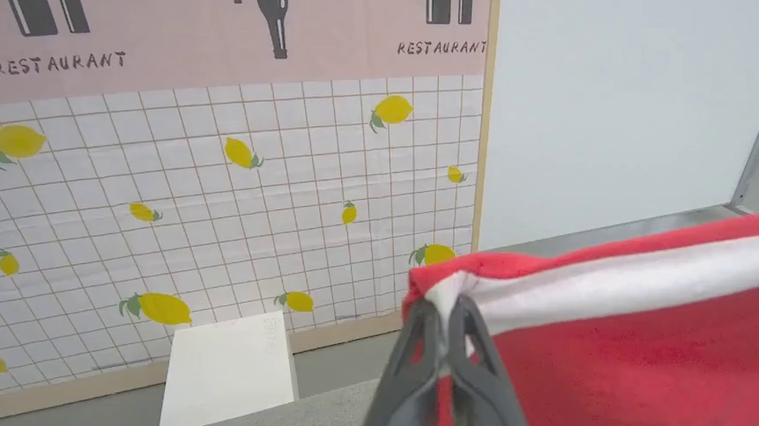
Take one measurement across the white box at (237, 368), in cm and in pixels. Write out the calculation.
Physical size: about 23.2 cm
Edges: (166, 383), (292, 357)
Apparent size = sqrt((292 - 166)^2 + (383 - 357)^2) = 129 px
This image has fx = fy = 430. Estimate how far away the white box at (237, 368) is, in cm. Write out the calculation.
Distance from the camera = focal length * physical size / apparent size = 430 * 23.2 / 129 = 77.3 cm
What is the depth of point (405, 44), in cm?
74.7
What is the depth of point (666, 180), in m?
1.43
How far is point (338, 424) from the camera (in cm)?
47.3
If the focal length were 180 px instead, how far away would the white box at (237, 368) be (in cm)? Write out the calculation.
Distance from the camera = focal length * physical size / apparent size = 180 * 23.2 / 129 = 32.4 cm
